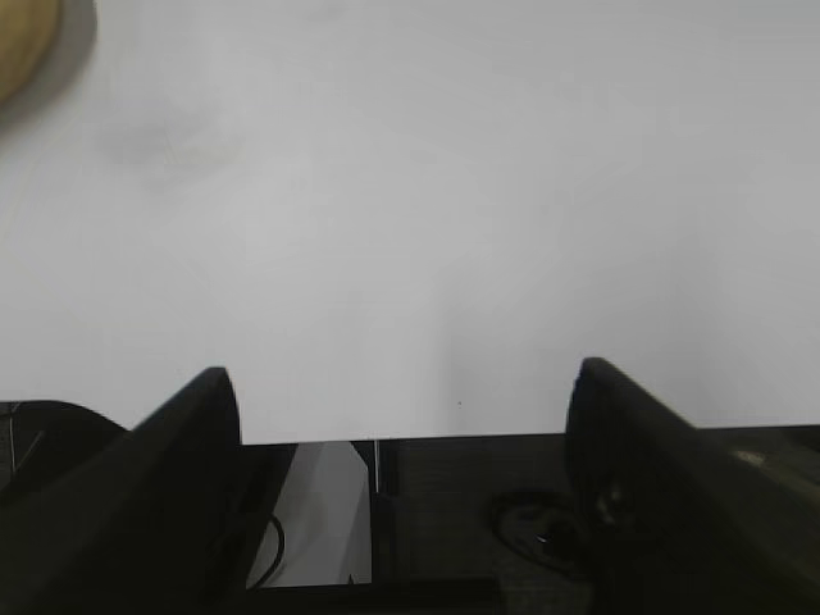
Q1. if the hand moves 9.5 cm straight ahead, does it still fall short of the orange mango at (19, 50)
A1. yes

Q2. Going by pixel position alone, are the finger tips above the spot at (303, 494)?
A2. yes

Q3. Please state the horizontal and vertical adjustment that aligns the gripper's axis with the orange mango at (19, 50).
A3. 14.5 cm left; 5.5 cm up

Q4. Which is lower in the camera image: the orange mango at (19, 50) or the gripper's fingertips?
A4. the gripper's fingertips

